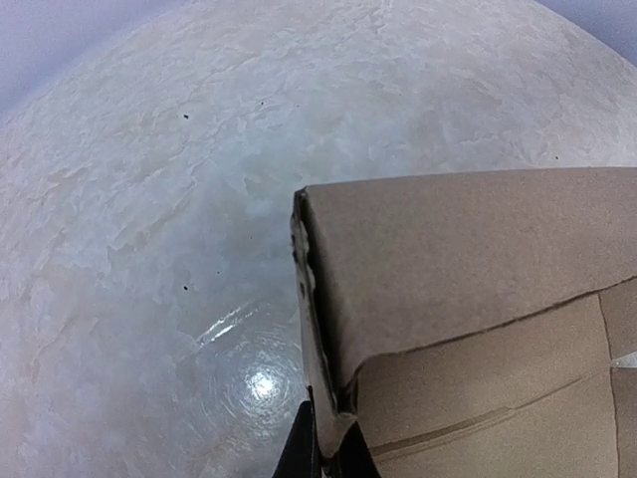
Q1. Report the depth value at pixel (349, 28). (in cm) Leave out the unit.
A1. 32.7

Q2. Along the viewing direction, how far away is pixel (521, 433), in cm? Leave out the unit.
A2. 13.1

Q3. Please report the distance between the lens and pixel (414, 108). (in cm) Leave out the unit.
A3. 26.4

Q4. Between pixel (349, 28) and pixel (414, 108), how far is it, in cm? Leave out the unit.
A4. 14.1

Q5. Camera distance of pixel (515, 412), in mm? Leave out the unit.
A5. 136

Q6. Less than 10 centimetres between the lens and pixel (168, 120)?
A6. no

